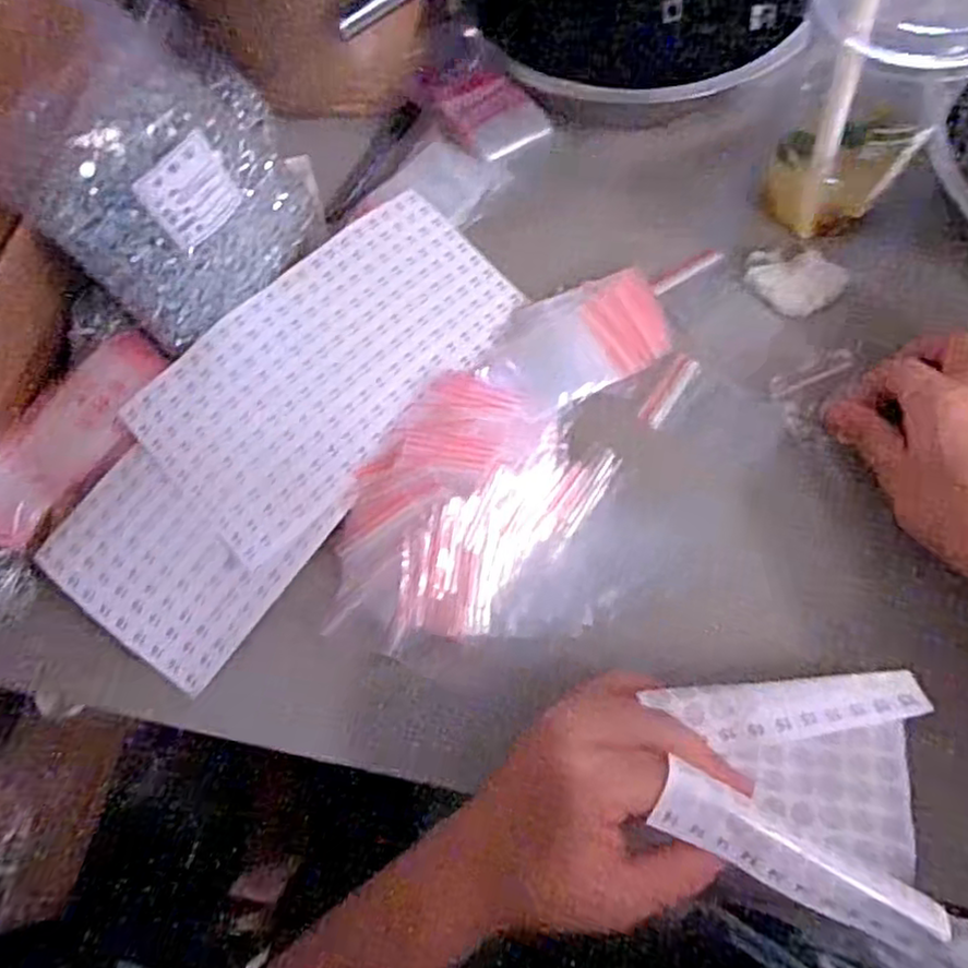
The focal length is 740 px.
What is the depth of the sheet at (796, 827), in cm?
31.4
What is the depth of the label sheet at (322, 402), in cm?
43.7
